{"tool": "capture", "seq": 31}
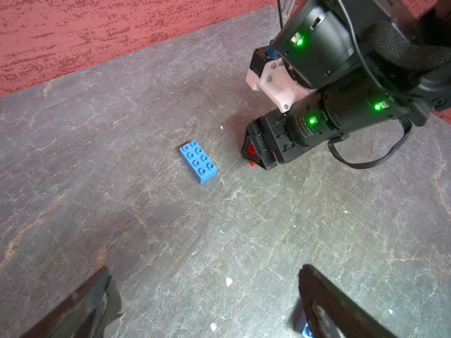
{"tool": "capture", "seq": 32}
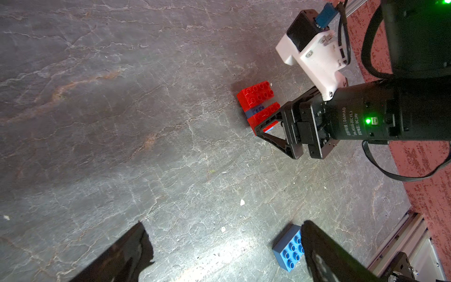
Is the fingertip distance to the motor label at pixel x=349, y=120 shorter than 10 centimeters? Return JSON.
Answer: {"value": false}
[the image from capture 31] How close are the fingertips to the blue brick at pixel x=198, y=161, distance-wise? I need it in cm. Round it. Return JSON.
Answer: {"value_cm": 21}
